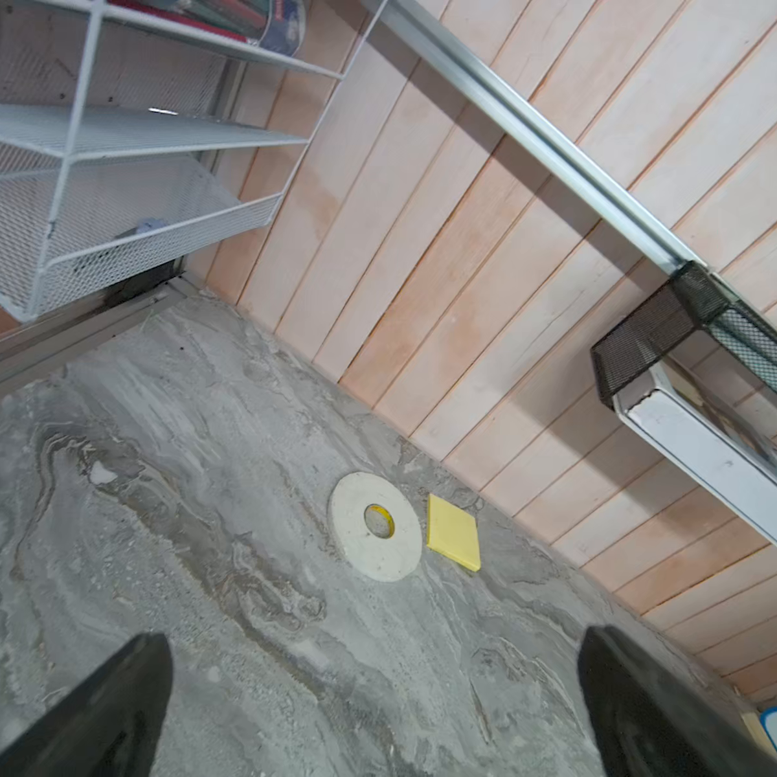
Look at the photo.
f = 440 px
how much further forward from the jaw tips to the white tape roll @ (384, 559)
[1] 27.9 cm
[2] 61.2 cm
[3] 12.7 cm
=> 1
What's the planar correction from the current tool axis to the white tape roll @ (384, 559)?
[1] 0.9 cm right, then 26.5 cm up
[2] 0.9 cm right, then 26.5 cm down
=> 2
